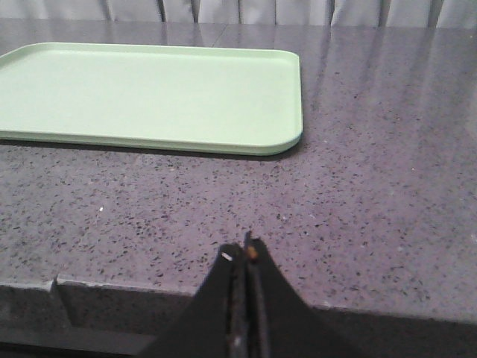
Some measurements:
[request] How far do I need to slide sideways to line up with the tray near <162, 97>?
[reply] Left 8.2 centimeters
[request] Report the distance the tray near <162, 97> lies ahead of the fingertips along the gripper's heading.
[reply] 28.8 centimeters
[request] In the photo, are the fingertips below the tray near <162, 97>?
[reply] Yes
